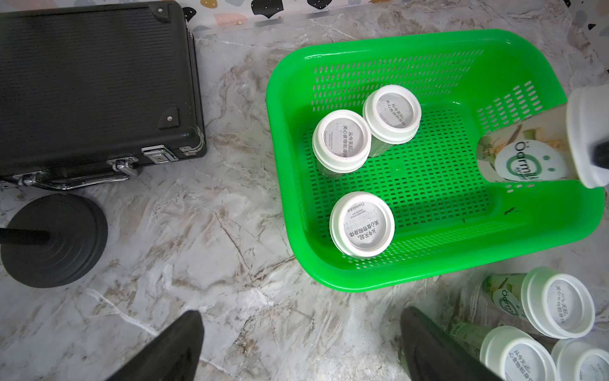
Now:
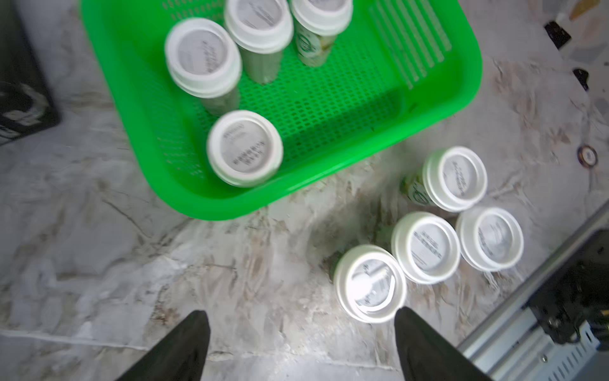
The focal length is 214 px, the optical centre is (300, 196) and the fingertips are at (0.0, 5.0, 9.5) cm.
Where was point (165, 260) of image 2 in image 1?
[257, 293]
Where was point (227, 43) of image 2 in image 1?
[367, 135]
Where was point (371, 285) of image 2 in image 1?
out of view
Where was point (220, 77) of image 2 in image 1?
[354, 161]
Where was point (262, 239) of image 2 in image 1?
[342, 299]
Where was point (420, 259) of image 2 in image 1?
[510, 380]
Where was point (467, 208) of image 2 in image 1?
[567, 339]
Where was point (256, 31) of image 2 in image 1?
[390, 128]
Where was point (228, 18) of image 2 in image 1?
[367, 110]
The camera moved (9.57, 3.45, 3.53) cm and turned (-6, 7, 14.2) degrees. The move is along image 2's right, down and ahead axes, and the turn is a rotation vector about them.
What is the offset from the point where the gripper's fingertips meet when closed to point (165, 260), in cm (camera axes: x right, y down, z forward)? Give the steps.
Match in image 1: (257, 293)
Lens distortion: small
Without the rotation = (257, 293) rotated by (6, -7, -14.2) degrees = (254, 280)
Disparity in x = 254 - 165 = 89 px
Pixels from centre = 254 - 300 = -46 px
Depth = (focal length * move right - pixels from centre * move ahead) / disparity = (214 * 9.57 - (-46) * 3.53) / 89 = (2047.98 - (-162.38)) / 89 = 2210.36 / 89 = 24.8 cm
Right of the camera: about -15.8 cm
Down from the camera: about 6.9 cm
Offset = (right, down, depth) - fingertips = (-15.8, 6.9, 24.8) - (0.0, 5.0, 9.5) = (-15.8, 1.9, 15.3) cm
Would the fingertips close on that exact spot? no
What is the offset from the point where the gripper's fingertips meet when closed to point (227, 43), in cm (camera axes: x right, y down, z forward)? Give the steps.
Match in image 1: (367, 135)
Lens distortion: small
Without the rotation = (367, 135) rotated by (6, -7, -14.2) degrees = (322, 100)
Disparity in x = 322 - 227 = 95 px
Pixels from centre = 322 - 300 = 22 px
Depth = (focal length * move right - pixels from centre * move ahead) / disparity = (214 * 9.57 - 22 * 3.53) / 95 = (2047.98 - 77.66) / 95 = 1970.32 / 95 = 20.7 cm
Right of the camera: about -7.1 cm
Down from the camera: about -13.9 cm
Offset = (right, down, depth) - fingertips = (-7.1, -13.9, 20.7) - (0.0, 5.0, 9.5) = (-7.1, -18.9, 11.2) cm
Would the fingertips close on that exact spot? no
